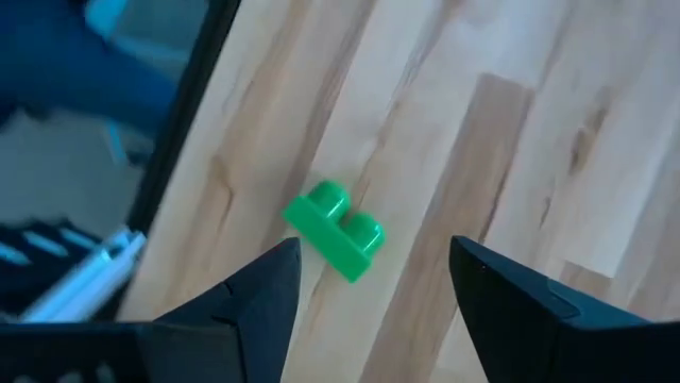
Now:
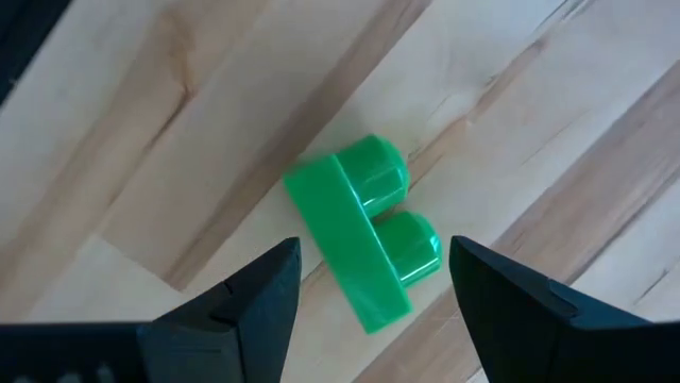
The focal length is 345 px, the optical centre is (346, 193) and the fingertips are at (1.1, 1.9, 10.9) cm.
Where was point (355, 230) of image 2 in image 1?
[325, 228]
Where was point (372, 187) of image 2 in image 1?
[328, 204]
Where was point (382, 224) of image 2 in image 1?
[345, 224]
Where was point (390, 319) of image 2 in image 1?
[361, 272]
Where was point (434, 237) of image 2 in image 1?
[376, 223]
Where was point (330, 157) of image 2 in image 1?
[302, 196]
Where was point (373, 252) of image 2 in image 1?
[340, 239]
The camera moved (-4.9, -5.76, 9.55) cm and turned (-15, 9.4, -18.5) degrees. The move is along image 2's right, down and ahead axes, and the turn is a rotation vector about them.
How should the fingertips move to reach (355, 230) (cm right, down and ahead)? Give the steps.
Same point in image 1: (325, 228)
Lens distortion: small
Corrected for the turn = (325, 228) rotated by (15, -9.4, 18.5) degrees = (272, 120)
Shift in y = 120 − 230 = -110 px
Pixels from centre = 120 − 193 = -73 px
Depth = (focal length × move down − pixels from centre × move ahead) / shift = (345 × (-5.76) − (-73) × 9.55) / (-110) = (-1987.2 − (-697.15)) / (-110) = -1290.05 / (-110) = 11.7 cm
Right of the camera = (x − centre x) × depth / focal length = (355 − 346) × 11.7 / 345 = 0.3 cm
Down from the camera = (y − centre y) × depth / focal length = (230 − 193) × 11.7 / 345 = 1.3 cm
Offset = (right, down, depth) − fingertips = (0.3, 1.3, 11.7) − (1.1, 1.9, 10.9) = (-0.8, -0.6, 0.8) cm
Would the fingertips close on that exact spot? maybe
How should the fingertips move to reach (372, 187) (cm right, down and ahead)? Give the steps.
Same point in image 1: (328, 204)
Lens distortion: small
Corrected for the turn = (328, 204) rotated by (15, -9.4, 18.5) degrees = (282, 97)
Shift in x = 282 − 372 = -90 px
Pixels from centre = 282 − 346 = -64 px
Depth = (focal length × move right − pixels from centre × move ahead) / shift = (345 × (-4.9) − (-64) × 9.55) / (-90) = (-1690.5 − (-611.2)) / (-90) = -1079.3 / (-90) = 12.0 cm
Right of the camera = (x − centre x) × depth / focal length = (372 − 346) × 12.0 / 345 = 0.9 cm
Down from the camera = (y − centre y) × depth / focal length = (187 − 193) × 12.0 / 345 = -0.2 cm
Offset = (right, down, depth) − fingertips = (0.9, -0.2, 12.0) − (1.1, 1.9, 10.9) = (-0.2, -2.1, 1.1) cm
Would the fingertips close on that exact spot? no
